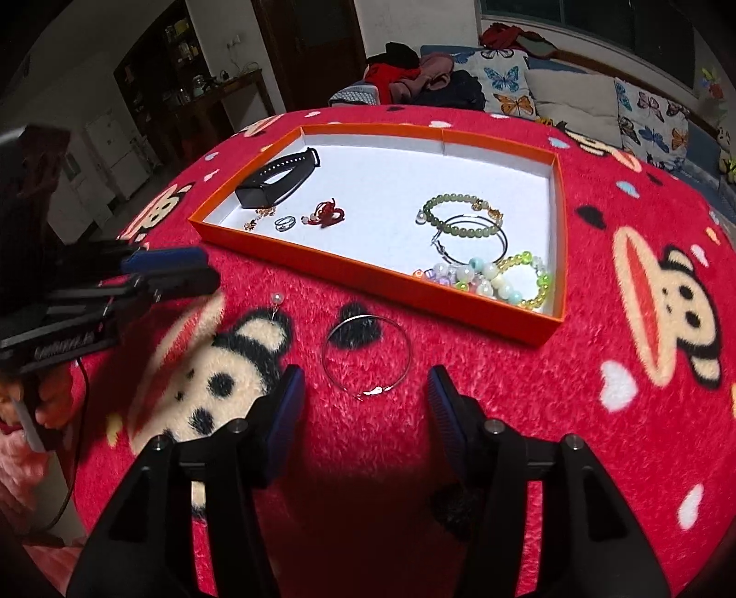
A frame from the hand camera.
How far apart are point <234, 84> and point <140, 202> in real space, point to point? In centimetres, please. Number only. 206.2
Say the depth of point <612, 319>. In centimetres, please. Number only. 13.2
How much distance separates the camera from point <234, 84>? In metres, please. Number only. 1.596
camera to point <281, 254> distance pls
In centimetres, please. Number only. 18.4
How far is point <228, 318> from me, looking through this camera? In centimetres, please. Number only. 18.1
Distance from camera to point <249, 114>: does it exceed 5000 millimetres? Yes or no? no
